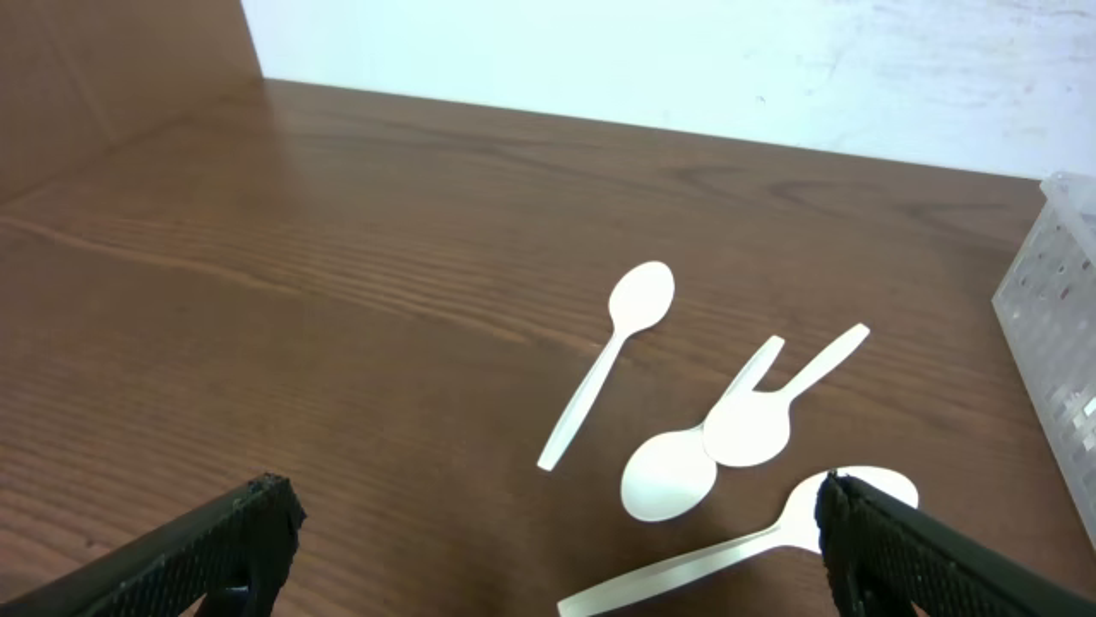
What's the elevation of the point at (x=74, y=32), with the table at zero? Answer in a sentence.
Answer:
Measured up from the table, the point at (x=74, y=32) is at 9.3 cm.
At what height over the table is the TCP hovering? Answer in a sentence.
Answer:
The fingertips are 14.8 cm off the table.
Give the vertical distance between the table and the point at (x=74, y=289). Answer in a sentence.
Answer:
Relative to the table, the height of the point at (x=74, y=289) is 0.0 cm.
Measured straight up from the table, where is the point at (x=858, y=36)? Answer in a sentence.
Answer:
The point at (x=858, y=36) is 10.7 cm above the table.
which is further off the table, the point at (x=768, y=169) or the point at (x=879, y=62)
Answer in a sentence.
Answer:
The one that's higher is the point at (x=879, y=62).
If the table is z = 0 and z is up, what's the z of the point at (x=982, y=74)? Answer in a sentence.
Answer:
The point at (x=982, y=74) is 8.6 cm above the table.
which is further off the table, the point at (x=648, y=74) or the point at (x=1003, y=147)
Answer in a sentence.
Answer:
Of the point at (x=648, y=74) and the point at (x=1003, y=147), the point at (x=648, y=74) is higher.
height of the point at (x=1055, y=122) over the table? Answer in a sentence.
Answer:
Relative to the table, the height of the point at (x=1055, y=122) is 5.3 cm.
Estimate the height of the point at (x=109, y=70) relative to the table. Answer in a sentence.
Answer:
The point at (x=109, y=70) is 5.8 cm above the table.
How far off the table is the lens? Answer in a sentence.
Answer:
The camera is 23.5 cm above the table.
